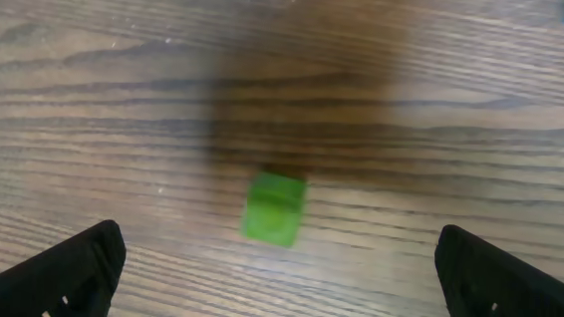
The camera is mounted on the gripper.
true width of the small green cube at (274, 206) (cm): 3
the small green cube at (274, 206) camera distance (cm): 15
